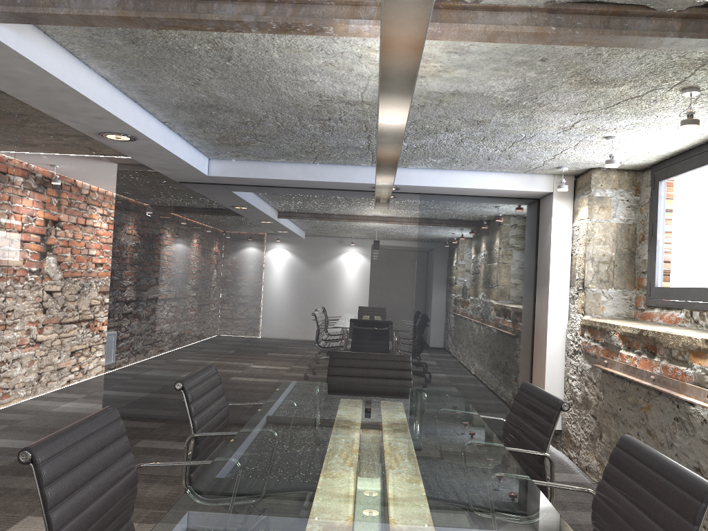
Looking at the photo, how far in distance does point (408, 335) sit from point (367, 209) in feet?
3.68

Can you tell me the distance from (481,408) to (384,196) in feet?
9.59

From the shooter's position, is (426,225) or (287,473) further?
(426,225)

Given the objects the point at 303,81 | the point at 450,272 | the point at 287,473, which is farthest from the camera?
the point at 450,272

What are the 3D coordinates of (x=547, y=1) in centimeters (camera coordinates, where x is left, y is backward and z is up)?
(-61, -192, 83)

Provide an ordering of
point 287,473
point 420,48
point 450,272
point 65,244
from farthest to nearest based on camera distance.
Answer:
point 450,272 > point 65,244 > point 287,473 > point 420,48

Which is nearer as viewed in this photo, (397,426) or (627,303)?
(397,426)

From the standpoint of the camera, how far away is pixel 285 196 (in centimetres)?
521

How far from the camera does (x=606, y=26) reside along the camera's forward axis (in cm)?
198

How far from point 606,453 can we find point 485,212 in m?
2.13

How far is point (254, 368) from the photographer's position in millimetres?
5169

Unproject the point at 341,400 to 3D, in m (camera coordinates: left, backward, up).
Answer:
(0.06, -2.73, -0.60)

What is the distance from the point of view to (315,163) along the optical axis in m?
4.79

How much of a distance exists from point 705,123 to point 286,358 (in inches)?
136

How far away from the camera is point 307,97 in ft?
10.1

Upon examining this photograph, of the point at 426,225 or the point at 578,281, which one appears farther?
the point at 426,225

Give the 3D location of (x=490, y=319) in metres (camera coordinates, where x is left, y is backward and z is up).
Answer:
(-1.14, -5.10, -0.45)

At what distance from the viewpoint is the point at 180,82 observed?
9.62 feet

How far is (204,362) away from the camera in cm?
518

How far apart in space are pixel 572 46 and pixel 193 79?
1.68 meters

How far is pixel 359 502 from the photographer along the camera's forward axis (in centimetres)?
148

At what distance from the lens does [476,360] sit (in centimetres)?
509

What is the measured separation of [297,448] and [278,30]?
4.47 feet
